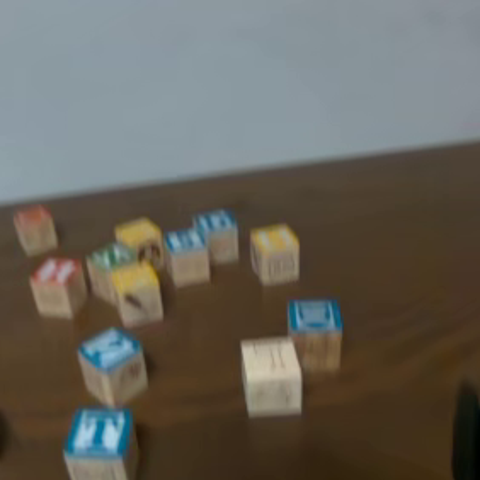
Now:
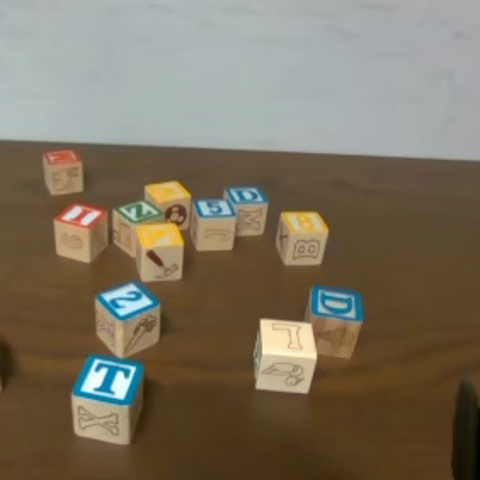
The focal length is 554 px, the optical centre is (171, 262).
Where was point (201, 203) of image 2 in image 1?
[172, 237]
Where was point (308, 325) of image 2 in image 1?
[289, 343]
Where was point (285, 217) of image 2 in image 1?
[255, 236]
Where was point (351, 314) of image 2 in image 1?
[330, 323]
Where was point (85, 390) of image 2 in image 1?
[77, 448]
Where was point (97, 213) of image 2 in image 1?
[72, 266]
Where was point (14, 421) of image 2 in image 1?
out of view
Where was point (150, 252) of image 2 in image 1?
[128, 296]
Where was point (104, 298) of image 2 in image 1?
[87, 351]
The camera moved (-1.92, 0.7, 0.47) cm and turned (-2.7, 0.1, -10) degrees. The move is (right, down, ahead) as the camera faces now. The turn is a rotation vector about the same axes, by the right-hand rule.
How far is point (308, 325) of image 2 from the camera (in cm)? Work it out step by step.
In image 1: (289, 343)
Lens distortion: small
With the camera's turn undone = (289, 343) rotated by (2.7, -0.1, 10) degrees = (274, 336)
Parallax in x = 274 - 308 = -34 px
Pixels from centre = 274 - 171 = 103 px
Depth = (focal length * move right - pixels from centre * move ahead) / parallax = (554 * (-1.92) - 103 * 0.47) / (-34) = (-1063.68 - 48.41) / (-34) = -1112.09 / (-34) = 32.7 cm
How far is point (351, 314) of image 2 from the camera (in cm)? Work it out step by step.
In image 1: (330, 323)
Lens distortion: small
With the camera's turn undone = (330, 323) rotated by (2.7, -0.1, 10) degrees = (317, 323)
Parallax in x = 317 - 351 = -34 px
Pixels from centre = 317 - 171 = 146 px
Depth = (focal length * move right - pixels from centre * move ahead) / parallax = (554 * (-1.92) - 146 * 0.47) / (-34) = (-1063.68 - 68.62) / (-34) = -1132.3 / (-34) = 33.3 cm
